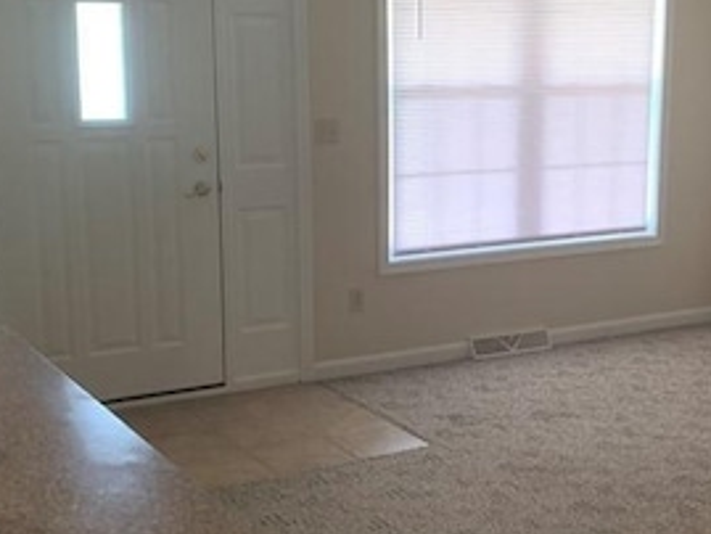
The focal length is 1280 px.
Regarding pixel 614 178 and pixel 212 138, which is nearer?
pixel 212 138

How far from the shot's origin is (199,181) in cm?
548

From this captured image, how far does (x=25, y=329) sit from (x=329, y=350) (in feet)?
4.42

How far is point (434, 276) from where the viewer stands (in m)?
6.07

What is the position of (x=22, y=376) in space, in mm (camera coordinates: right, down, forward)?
(-636, 213, 2561)

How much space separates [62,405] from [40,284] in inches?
116

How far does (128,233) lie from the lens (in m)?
5.39

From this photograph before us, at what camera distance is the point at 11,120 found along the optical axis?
16.7ft

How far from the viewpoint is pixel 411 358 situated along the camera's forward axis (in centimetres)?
605

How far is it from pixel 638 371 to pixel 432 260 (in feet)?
3.63

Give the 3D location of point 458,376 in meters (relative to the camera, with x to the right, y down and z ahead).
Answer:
(0.48, 0.51, 5.86)

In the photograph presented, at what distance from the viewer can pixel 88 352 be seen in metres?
5.37

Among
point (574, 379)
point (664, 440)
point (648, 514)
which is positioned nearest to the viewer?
point (648, 514)

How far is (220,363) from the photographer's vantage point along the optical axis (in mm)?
5658

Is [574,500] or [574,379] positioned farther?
[574,379]

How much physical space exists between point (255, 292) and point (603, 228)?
1.98 m

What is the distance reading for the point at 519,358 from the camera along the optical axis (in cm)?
618

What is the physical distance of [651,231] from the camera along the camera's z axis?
666 cm

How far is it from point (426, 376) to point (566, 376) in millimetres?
647

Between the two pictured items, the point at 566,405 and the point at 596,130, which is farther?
the point at 596,130

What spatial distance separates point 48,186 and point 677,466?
8.74ft

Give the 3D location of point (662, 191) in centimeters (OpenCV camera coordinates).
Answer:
(162, -40, 663)

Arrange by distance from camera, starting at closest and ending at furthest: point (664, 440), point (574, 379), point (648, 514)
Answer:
point (648, 514), point (664, 440), point (574, 379)
